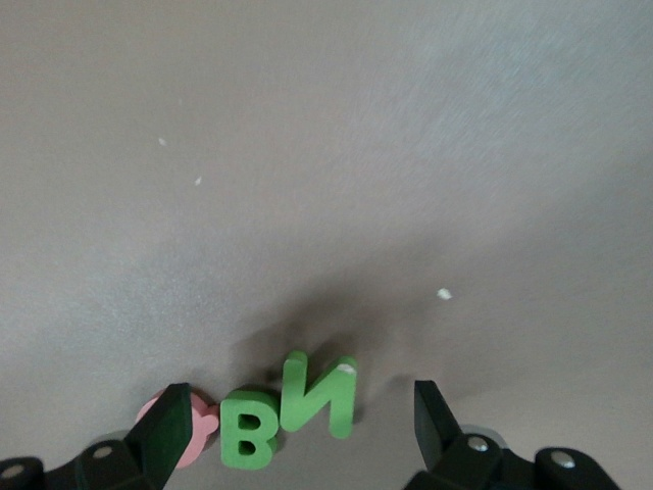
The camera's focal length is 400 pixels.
what's the gap in depth from the spot at [636, 58] to the spot at [111, 429]
Answer in m. Round it. Reply in plain English. The spot at [111, 429] sits deeper in the scene than the spot at [636, 58], by 0.04 meters.
How far off is the spot at [304, 143] from whoever took this picture in m? Round it. Reply in plain English. The camera is separated from the spot at [304, 143] by 0.15 meters.
What is the true 3D distance from the spot at [111, 429] to the spot at [304, 143] in m? Round it. Reply in plain English. The distance of the spot at [111, 429] from the spot at [304, 143] is about 0.16 meters.
If I'm looking through this camera, how far away is the spot at [0, 155] in m? Round it. Reply in plain English. Seen from the camera, the spot at [0, 155] lies at a depth of 0.17 meters.
